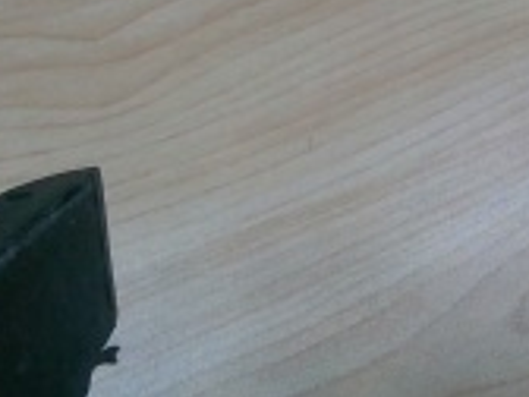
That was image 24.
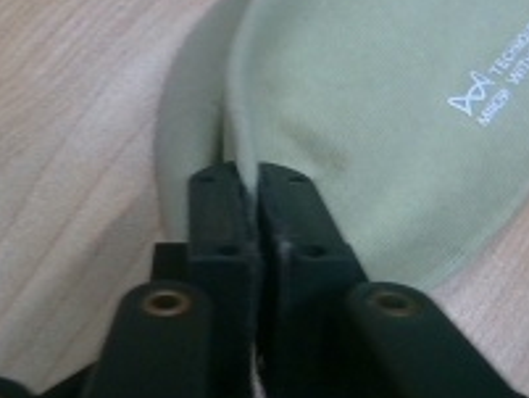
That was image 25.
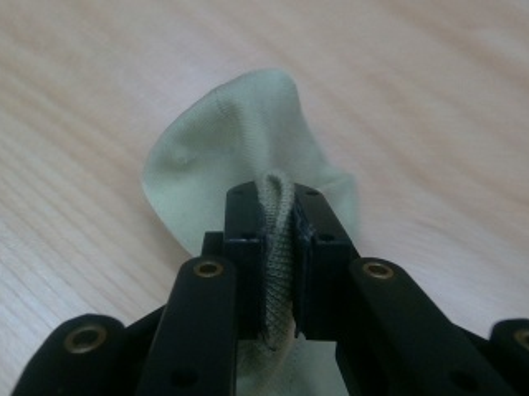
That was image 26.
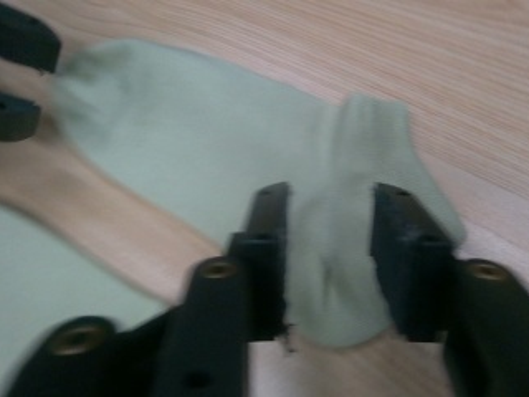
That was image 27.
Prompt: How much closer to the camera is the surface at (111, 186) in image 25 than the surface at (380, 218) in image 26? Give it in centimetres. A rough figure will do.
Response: 3

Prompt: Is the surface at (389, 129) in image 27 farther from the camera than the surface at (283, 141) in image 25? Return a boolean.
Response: true

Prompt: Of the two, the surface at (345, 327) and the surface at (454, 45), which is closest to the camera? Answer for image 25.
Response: surface at (345, 327)

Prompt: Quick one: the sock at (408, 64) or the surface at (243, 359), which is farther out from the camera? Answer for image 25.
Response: sock at (408, 64)

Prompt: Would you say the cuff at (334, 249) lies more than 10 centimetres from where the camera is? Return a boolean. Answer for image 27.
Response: true

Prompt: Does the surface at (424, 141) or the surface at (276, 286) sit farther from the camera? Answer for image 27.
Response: surface at (424, 141)

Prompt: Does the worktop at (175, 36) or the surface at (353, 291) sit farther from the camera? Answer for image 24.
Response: worktop at (175, 36)

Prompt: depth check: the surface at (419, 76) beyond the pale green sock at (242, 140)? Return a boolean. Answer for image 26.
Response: true

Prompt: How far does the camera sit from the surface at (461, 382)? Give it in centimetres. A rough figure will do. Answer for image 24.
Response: 13

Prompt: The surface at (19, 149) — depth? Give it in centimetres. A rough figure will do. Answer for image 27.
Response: 18

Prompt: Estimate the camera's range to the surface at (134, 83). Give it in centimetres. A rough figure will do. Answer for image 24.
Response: 18

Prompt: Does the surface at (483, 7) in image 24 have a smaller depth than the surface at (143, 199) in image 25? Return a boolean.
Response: false

